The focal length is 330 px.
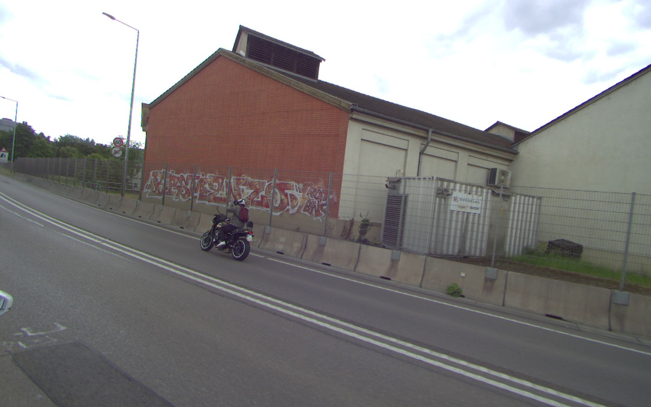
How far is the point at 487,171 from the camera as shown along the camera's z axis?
17.2m

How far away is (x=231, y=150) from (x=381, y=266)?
10554 millimetres

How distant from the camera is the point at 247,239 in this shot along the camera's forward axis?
9.09 meters

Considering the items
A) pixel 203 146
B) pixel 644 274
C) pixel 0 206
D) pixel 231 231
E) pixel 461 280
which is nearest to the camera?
pixel 461 280

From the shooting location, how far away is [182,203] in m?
18.8

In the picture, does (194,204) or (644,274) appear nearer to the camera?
(644,274)

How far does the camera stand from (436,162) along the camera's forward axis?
50.9ft

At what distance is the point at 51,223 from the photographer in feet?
36.2

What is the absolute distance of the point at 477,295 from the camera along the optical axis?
840 cm

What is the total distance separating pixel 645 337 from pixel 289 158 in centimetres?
1241

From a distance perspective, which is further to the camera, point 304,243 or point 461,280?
point 304,243

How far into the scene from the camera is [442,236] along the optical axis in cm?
1098

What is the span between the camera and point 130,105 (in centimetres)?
2196

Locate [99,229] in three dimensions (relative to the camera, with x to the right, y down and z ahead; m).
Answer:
(-7.74, 0.54, 11.38)

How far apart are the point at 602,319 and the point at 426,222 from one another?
491cm

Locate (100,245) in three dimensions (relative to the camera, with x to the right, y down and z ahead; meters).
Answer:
(-5.76, 0.80, 8.49)

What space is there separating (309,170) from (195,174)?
5.31 m

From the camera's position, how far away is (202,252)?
31.8 ft

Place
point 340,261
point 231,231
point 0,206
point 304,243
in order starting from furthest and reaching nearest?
point 0,206, point 304,243, point 340,261, point 231,231

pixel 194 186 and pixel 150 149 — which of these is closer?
pixel 194 186

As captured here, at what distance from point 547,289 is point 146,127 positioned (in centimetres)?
2206

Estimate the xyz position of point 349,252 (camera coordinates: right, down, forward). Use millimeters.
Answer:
(705, 1212, 10459)

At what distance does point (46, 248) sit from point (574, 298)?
1170 centimetres
